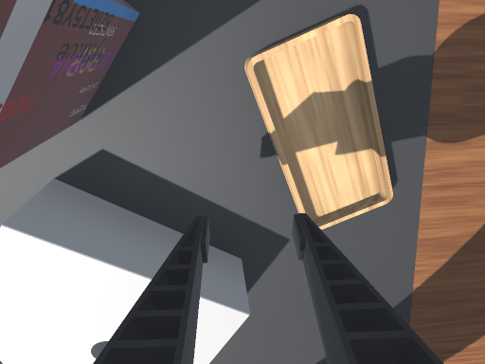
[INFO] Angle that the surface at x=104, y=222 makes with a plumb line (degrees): 0
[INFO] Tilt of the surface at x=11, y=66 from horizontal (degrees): 90
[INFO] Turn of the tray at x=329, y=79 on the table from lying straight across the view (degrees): 68
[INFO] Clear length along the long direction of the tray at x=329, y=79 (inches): 5
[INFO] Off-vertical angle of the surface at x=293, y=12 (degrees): 90
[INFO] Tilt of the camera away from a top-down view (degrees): 26
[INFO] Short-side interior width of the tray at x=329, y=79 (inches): 2
